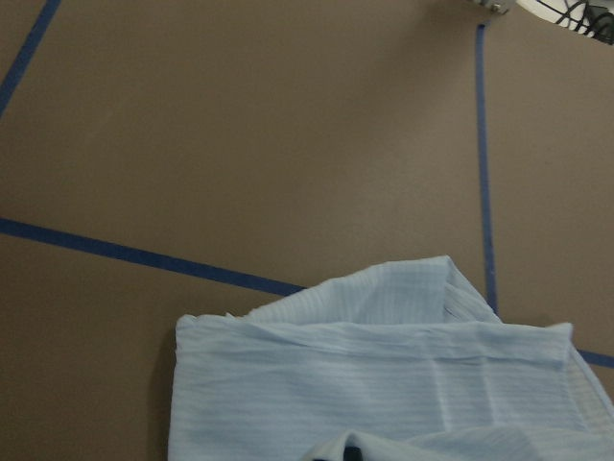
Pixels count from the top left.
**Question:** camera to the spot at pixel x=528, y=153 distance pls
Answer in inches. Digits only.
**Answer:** 17.5

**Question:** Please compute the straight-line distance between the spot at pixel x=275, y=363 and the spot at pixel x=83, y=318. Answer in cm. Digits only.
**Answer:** 12.6

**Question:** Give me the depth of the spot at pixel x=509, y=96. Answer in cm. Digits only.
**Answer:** 47.0

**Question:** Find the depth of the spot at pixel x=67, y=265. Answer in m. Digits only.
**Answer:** 0.293

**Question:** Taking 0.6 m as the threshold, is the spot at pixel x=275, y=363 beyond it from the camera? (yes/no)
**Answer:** No

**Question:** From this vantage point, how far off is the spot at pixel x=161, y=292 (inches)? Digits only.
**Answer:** 11.9

